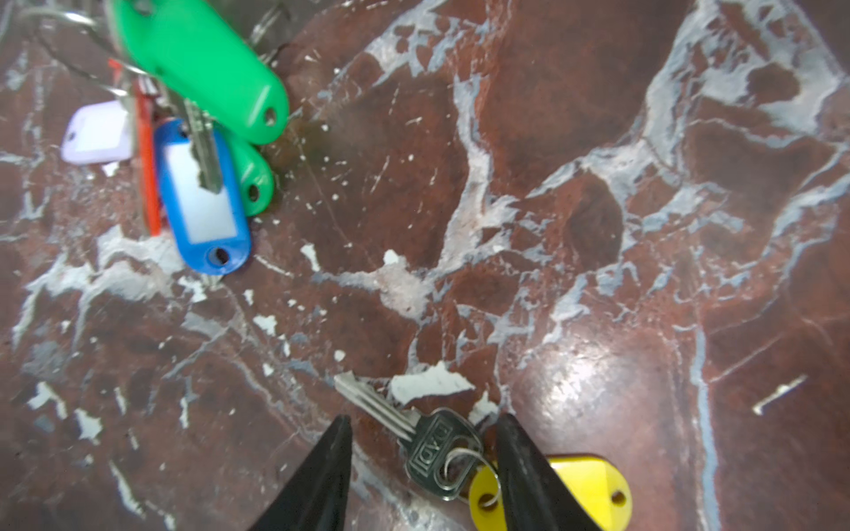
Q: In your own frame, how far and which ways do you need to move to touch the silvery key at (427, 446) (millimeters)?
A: 2 mm right, 5 mm down, 1 mm forward.
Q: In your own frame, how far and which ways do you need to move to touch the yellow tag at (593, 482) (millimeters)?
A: 54 mm right, 11 mm down, 8 mm back.
